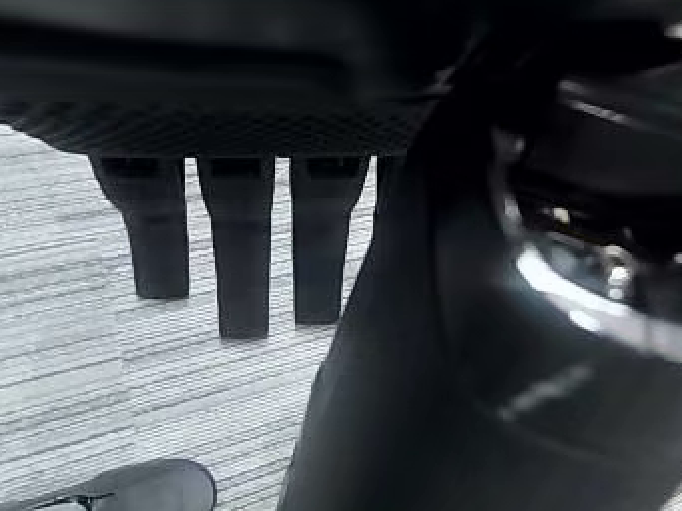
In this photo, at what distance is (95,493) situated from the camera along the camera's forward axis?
52.7cm

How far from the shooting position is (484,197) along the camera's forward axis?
0.202 ft

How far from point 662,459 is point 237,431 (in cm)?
55.6

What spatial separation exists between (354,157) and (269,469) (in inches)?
21.03

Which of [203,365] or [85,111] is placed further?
[203,365]

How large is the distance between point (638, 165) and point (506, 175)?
0.013m

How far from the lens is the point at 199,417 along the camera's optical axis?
57.3cm

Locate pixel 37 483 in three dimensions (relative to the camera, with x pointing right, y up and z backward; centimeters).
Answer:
(-26.3, -19.7, -52.4)

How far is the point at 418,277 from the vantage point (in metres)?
0.065

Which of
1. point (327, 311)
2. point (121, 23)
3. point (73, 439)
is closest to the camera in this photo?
point (121, 23)

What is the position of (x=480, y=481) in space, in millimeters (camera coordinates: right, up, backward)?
(14, -23, -66)

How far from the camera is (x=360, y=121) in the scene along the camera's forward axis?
7.7cm

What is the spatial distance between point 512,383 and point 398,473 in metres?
0.021

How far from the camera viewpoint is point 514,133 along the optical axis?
0.065 metres

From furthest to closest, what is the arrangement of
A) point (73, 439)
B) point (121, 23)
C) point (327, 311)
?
point (73, 439)
point (327, 311)
point (121, 23)

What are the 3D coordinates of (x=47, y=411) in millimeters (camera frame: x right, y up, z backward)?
(-261, -139, -537)

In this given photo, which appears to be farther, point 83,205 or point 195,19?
point 83,205

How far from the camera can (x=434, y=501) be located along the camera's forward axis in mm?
70

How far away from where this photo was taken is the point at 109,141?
81 mm

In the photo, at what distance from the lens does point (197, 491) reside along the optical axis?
1.766ft

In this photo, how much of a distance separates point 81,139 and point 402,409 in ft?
0.178

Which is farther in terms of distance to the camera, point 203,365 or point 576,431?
point 203,365

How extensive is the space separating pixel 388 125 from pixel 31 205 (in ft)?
1.902
